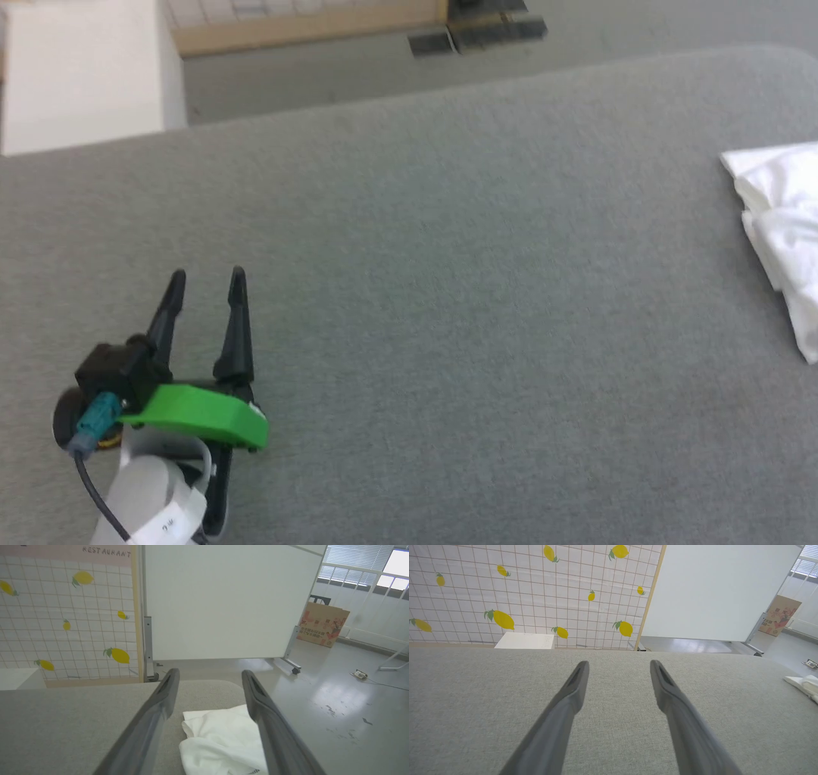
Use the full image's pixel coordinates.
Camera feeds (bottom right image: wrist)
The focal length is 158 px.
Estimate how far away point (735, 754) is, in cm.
18.5
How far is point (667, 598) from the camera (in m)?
1.03
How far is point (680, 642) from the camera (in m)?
1.36
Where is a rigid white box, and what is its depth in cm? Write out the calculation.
Location: (526, 641)
Edges: (500, 640), (553, 641)
Size in pixels = sqrt((553 - 500)**2 + (641 - 640)**2) = 53 px
Actual size ~ 23.3 cm
Depth = focal length * actual size / size in pixels = 158 * 23.3 / 53 = 69.5 cm
